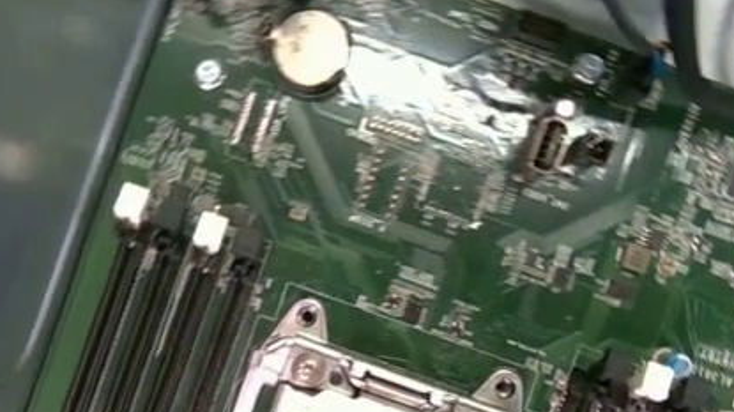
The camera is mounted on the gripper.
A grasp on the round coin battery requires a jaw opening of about 0.02 meters.
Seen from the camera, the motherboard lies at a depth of 0.19 meters.
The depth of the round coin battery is 0.18 meters.
